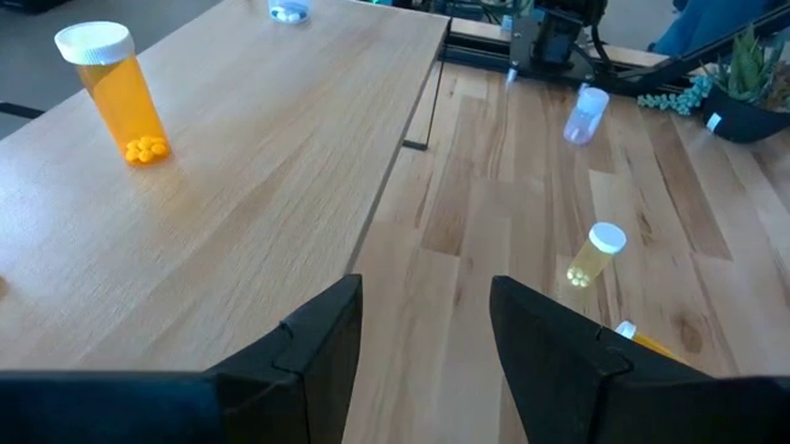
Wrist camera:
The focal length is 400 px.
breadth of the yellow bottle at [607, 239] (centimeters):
2.4
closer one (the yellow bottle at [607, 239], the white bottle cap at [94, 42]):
white bottle cap
